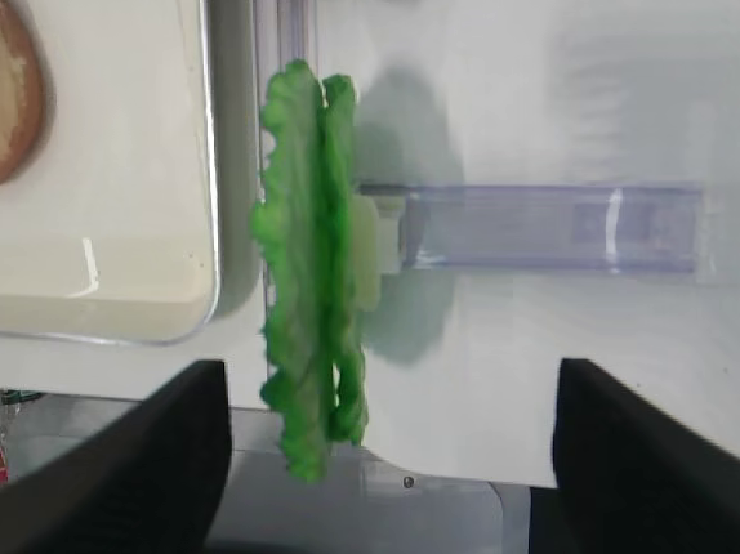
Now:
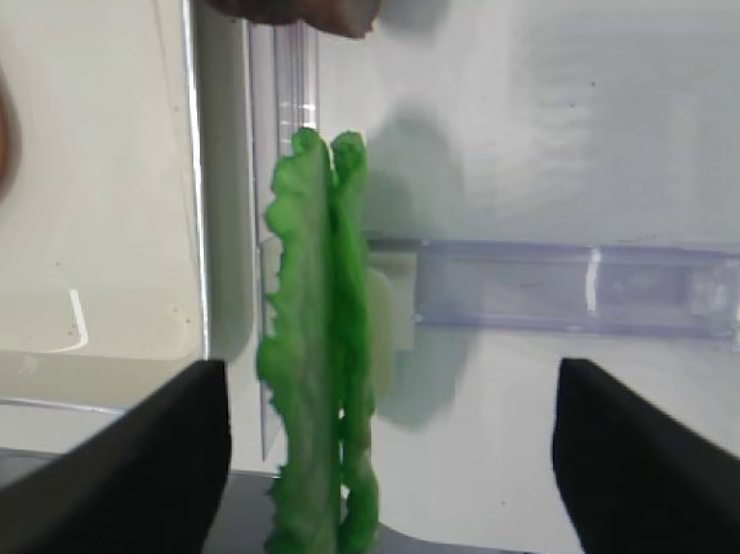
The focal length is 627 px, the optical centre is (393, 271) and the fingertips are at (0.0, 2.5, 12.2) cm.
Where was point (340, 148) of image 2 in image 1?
[330, 83]
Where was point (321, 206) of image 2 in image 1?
[310, 117]
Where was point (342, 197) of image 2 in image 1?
[329, 115]
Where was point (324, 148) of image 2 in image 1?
[316, 81]
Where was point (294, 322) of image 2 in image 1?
[282, 193]
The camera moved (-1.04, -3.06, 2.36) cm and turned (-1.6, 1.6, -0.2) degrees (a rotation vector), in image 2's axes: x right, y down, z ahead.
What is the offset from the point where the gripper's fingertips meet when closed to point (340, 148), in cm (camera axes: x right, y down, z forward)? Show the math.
Same point in image 1: (330, 83)
Lens distortion: small
Without the rotation = (330, 83) rotated by (1.6, -1.6, 0.2) degrees = (312, 63)
Shift in y = 63 − 148 = -85 px
Pixels from centre = 63 − 271 = -208 px
Depth = (focal length × move down − pixels from centre × move ahead) ÷ shift = (627 × (-3.06) − (-208) × 2.36) ÷ (-85) = (-1918.62 − (-490.88)) ÷ (-85) = -1427.74 ÷ (-85) = 16.8 cm
Right of the camera = (x − centre x) × depth ÷ focal length = (340 − 393) × 16.8 ÷ 627 = -1.4 cm
Down from the camera = (y − centre y) × depth ÷ focal length = (148 − 271) × 16.8 ÷ 627 = -3.3 cm
From the fingertips = (right, down, depth) − fingertips = (-1.4, -3.3, 16.8) − (0.0, 2.5, 12.2) = (-1.4, -5.8, 4.6) cm
Between the fingers? no
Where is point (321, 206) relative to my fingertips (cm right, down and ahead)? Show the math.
Same point in image 1: (310, 117)
Lens distortion: small
Without the rotation = (310, 117) rotated by (1.6, -1.6, 0.2) degrees = (292, 97)
Shift in y = 97 − 206 = -109 px
Pixels from centre = 97 − 271 = -174 px
Depth = (focal length × move down − pixels from centre × move ahead) ÷ shift = (627 × (-3.06) − (-174) × 2.36) ÷ (-109) = (-1918.62 − (-410.64)) ÷ (-109) = -1507.98 ÷ (-109) = 13.8 cm
Right of the camera = (x − centre x) × depth ÷ focal length = (321 − 393) × 13.8 ÷ 627 = -1.6 cm
Down from the camera = (y − centre y) × depth ÷ focal length = (206 − 271) × 13.8 ÷ 627 = -1.4 cm
From the fingertips = (right, down, depth) − fingertips = (-1.6, -1.4, 13.8) − (0.0, 2.5, 12.2) = (-1.6, -3.9, 1.6) cm
Between the fingers? no
